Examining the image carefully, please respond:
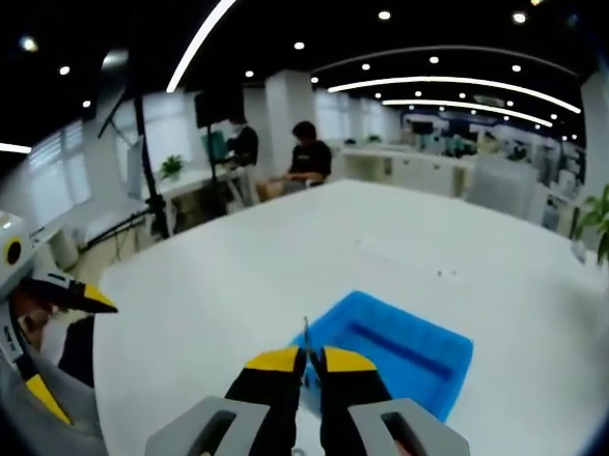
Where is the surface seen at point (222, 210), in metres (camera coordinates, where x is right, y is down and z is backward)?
(-0.847, -0.182, -2.166)

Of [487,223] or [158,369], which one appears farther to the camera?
[487,223]

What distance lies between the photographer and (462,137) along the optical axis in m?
3.693

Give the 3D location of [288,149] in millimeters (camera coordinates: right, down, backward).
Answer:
(-282, -1407, -3774)

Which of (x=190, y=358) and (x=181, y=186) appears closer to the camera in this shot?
(x=190, y=358)

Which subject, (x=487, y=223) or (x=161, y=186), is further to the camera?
(x=161, y=186)

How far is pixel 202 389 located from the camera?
19.2cm

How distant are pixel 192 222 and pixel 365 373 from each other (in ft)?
8.902

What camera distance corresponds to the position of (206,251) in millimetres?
528

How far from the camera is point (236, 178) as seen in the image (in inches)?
88.41

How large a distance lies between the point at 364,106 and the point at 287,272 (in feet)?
19.628

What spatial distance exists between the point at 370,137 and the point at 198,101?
4.134 metres

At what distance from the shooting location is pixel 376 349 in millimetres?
233

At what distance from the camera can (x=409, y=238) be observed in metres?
0.490

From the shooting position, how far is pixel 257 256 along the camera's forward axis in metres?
0.481

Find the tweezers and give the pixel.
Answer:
(306, 336)

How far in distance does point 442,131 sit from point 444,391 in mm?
5480

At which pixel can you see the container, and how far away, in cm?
[399, 349], 22.3 cm

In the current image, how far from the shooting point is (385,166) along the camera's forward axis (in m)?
3.466
